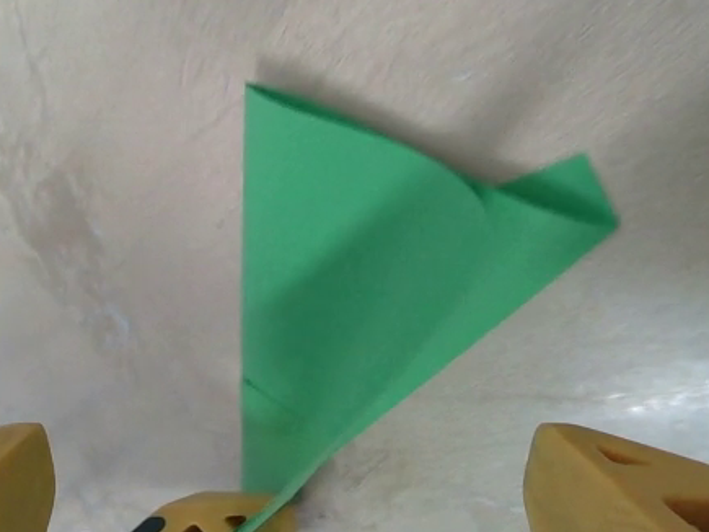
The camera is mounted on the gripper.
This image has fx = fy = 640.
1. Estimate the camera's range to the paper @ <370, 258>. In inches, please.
I'd estimate 6.0 inches.
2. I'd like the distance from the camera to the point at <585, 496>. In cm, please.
It's about 8.3 centimeters away.
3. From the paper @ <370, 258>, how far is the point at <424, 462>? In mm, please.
Approximately 61 millimeters.
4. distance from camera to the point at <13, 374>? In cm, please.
Roughly 40.4 centimeters from the viewpoint.
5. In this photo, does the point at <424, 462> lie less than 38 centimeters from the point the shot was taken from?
yes
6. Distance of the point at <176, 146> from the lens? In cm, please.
Depth: 18.1 centimeters.
